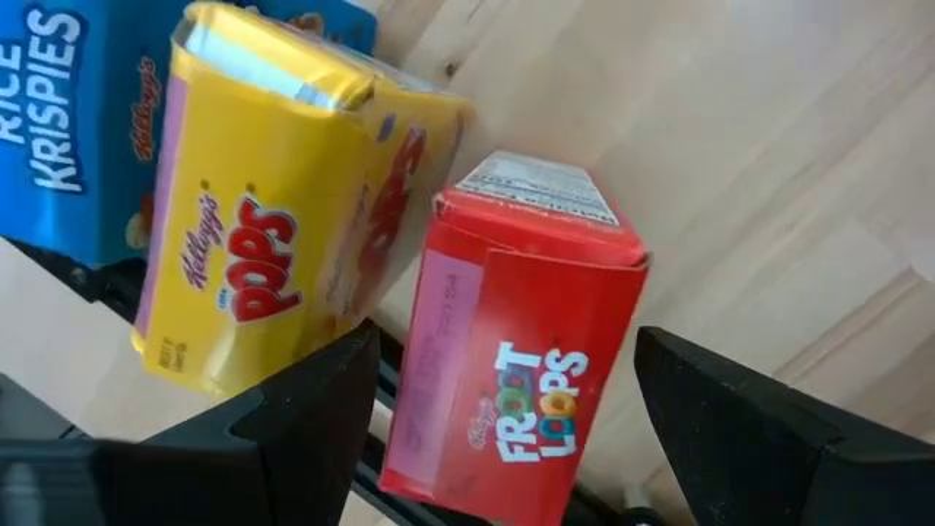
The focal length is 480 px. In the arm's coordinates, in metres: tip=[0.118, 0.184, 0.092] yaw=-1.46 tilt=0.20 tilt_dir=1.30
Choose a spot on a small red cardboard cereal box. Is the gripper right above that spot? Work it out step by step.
Small red cardboard cereal box: at (536, 257)
Spot straight below the gripper: (515, 350)
Gap right in the picture ≈ 0.005 m
Gap up in the picture ≈ 0.027 m
Picture right, in the arm's axes = (cos(yaw), sin(yaw)) = (cos(-1.46), sin(-1.46)) = (0.111, -0.994)
Picture up, in the arm's axes = (-sin(yaw), cos(yaw)) = (0.994, 0.111)
Move = gap right · picture right + gap up · picture up = 0.005 · (0.111, -0.994) + 0.027 · (0.994, 0.111) = (0.027, -0.002) m
Target = tip + move = (0.118, 0.184) + (0.027, -0.002) = (0.145, 0.182) m
Length of the move = √(0.027² + (-0.002)²) = 0.027 m
Lined up (within 0.02 m)? 0.027 ≥ 0.02, so no
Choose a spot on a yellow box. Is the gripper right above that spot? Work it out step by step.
Yellow box: at (294, 174)
Spot straight below the gripper: (515, 350)
Gap right in the picture ≈ -0.039 m
Gap up in the picture ≈ 0.042 m
Picture right, in the arm's axes = (cos(yaw), sin(yaw)) = (cos(-1.46), sin(-1.46)) = (0.111, -0.994)
Picture up, in the arm's axes = (-sin(yaw), cos(yaw)) = (0.994, 0.111)
Move = gap right · picture right + gap up · picture up = -0.039 · (0.111, -0.994) + 0.042 · (0.994, 0.111) = (0.037, 0.043) m
Target = tip + move = (0.118, 0.184) + (0.037, 0.043) = (0.155, 0.227) m
Length of the move = √(0.037² + 0.043²) = 0.057 m
Lined up (within 0.02 m)? 0.057 ≥ 0.02, so no
